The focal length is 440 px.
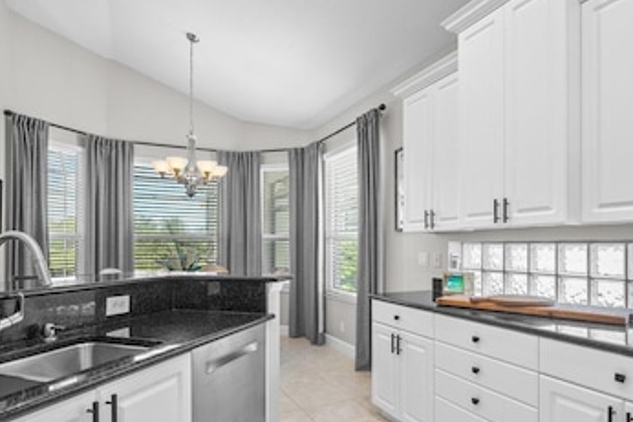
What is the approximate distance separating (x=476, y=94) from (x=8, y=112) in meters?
4.28

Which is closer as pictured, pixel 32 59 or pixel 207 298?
pixel 207 298

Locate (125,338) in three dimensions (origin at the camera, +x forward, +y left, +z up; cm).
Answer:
(173, 74, -51)

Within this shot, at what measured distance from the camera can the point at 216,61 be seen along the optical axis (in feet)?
16.0

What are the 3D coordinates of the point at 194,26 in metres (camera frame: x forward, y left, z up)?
(4.32, 1.10, 1.68)

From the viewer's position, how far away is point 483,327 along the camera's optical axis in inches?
84.8

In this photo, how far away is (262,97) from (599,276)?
4.23 m

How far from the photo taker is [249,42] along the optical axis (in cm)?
431

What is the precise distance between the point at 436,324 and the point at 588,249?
3.11ft

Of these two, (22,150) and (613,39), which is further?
(22,150)

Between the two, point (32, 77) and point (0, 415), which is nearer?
point (0, 415)

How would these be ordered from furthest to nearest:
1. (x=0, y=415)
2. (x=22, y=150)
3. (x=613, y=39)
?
(x=22, y=150) > (x=613, y=39) > (x=0, y=415)

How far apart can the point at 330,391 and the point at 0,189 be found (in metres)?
3.50

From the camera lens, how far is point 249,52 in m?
4.48

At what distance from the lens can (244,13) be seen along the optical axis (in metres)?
3.84

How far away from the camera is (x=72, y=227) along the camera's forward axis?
5323mm

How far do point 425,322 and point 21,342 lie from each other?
200 centimetres

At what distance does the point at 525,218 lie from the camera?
2348 mm

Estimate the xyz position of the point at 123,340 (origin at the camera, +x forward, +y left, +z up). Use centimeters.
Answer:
(173, 74, -52)

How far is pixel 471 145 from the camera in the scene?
275 cm

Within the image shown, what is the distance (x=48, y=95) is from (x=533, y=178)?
4.86 meters

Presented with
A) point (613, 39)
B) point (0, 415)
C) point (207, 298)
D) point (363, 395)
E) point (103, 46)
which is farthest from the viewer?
point (103, 46)

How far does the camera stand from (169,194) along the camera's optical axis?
6086 millimetres
